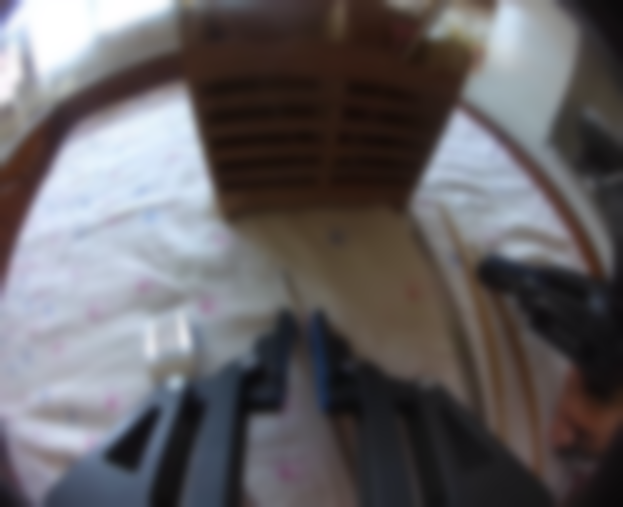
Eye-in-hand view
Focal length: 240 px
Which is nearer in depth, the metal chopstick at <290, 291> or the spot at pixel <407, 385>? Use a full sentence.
Comparing how far the metal chopstick at <290, 291> and the spot at pixel <407, 385> are from the camera, the nearer is the spot at pixel <407, 385>.
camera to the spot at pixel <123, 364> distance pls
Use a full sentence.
By my estimate, the spot at pixel <123, 364> is 10.0 centimeters from the camera.
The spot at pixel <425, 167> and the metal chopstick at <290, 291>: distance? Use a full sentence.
The real-world distance between the spot at pixel <425, 167> and the metal chopstick at <290, 291> is approximately 12.2 centimeters.
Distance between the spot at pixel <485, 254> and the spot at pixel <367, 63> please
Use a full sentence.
The segment joining the spot at pixel <485, 254> and the spot at pixel <367, 63> has a length of 17.4 centimeters.
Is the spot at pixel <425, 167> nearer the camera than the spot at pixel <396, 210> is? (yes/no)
Yes
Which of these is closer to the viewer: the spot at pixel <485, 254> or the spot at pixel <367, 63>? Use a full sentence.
Between the spot at pixel <367, 63> and the spot at pixel <485, 254>, the nearer to the camera turns out to be the spot at pixel <367, 63>.
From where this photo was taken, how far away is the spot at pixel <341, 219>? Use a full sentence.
Looking through the camera, the spot at pixel <341, 219> is about 16.6 centimeters away.
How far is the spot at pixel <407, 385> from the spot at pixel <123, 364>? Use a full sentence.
The segment joining the spot at pixel <407, 385> and the spot at pixel <123, 364> has a length of 14.2 centimeters.
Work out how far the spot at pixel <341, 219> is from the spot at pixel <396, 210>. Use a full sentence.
The spot at pixel <396, 210> lies at a distance from the spot at pixel <341, 219> of about 5.0 centimeters.
